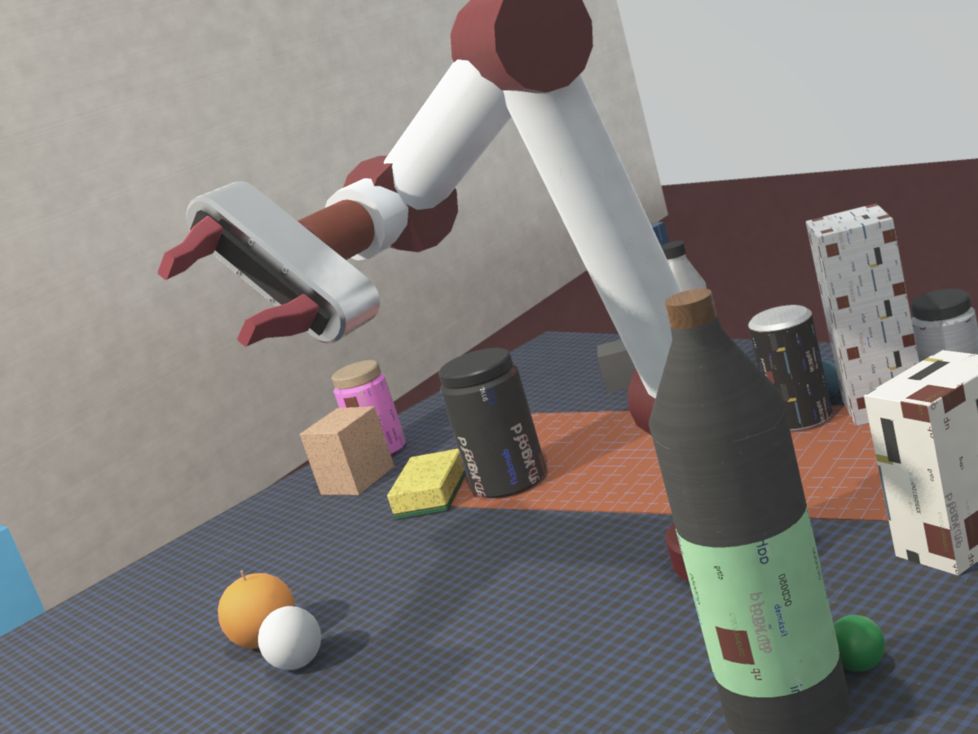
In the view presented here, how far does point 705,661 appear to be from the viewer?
3.051 ft

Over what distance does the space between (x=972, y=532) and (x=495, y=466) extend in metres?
0.523

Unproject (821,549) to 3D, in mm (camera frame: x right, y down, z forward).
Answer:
(288, 158, 1037)

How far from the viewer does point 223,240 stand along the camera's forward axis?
2.939 ft

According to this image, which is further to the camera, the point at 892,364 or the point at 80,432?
the point at 80,432

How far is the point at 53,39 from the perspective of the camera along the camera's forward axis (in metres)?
3.587

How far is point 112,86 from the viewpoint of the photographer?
12.279 feet

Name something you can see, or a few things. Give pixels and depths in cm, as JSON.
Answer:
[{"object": "box", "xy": [347, 451], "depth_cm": 144.5}, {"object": "cube", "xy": [615, 365], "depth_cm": 153.6}]

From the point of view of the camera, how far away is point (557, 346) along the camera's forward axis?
1.798 metres

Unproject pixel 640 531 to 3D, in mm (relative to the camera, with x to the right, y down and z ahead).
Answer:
(147, 159, 1163)

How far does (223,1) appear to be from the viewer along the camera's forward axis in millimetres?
4097

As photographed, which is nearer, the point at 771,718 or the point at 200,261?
the point at 771,718

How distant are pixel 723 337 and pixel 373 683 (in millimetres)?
475

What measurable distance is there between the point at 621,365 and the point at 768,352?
31.2 cm

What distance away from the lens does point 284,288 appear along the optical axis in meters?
0.885

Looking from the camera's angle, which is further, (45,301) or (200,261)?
(200,261)

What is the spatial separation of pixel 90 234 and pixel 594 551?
289.7 cm

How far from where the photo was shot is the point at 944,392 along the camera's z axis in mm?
912
